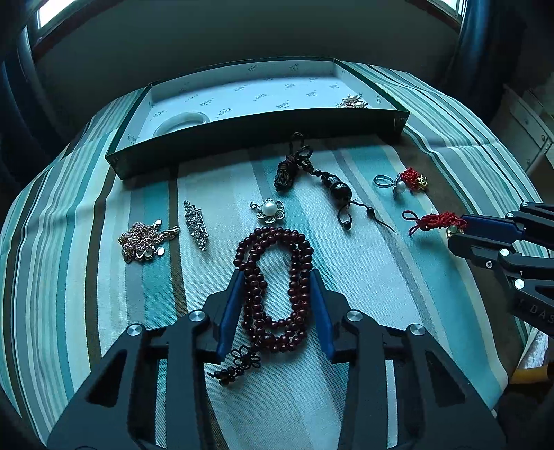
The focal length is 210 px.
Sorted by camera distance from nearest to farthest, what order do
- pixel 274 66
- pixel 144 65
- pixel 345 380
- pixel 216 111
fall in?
pixel 345 380 < pixel 216 111 < pixel 274 66 < pixel 144 65

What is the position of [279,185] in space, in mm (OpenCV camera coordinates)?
(2, -30, 160)

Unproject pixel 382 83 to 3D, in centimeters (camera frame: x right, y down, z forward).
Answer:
(23.3, -31.1, 35.1)

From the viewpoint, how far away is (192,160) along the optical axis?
18.5 centimetres

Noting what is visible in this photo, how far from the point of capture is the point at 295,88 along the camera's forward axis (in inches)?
10.78

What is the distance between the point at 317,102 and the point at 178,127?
180 millimetres

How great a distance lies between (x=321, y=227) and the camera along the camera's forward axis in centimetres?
14.8

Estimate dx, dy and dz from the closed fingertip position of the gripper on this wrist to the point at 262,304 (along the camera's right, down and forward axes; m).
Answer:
(-0.008, 0.013, -0.011)

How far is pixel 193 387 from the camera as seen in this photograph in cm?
4.3

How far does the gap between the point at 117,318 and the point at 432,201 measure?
0.281 meters

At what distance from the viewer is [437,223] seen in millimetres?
126

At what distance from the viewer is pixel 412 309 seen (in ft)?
0.373

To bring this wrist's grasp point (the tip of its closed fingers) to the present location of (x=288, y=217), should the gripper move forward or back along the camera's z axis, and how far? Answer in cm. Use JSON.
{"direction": "forward", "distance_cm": 2.2}

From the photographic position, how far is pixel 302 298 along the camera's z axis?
0.116m

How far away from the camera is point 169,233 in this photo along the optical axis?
0.464ft

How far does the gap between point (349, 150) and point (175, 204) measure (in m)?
0.166

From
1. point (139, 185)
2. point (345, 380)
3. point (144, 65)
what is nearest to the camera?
point (345, 380)

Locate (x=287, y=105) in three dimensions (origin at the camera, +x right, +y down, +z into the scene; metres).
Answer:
(0.014, -0.150, 0.240)

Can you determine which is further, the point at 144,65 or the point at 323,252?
the point at 144,65

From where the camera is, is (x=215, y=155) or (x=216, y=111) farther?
(x=216, y=111)

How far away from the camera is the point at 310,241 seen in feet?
0.467

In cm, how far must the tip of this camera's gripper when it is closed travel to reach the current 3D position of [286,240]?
2.6

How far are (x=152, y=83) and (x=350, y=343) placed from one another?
41.3 centimetres

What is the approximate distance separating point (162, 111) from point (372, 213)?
30.7 centimetres

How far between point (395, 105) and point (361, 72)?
31.0 cm

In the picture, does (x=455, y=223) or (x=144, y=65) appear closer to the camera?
(x=455, y=223)

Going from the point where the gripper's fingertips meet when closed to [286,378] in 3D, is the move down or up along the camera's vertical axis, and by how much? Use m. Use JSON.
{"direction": "down", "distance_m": 0.051}
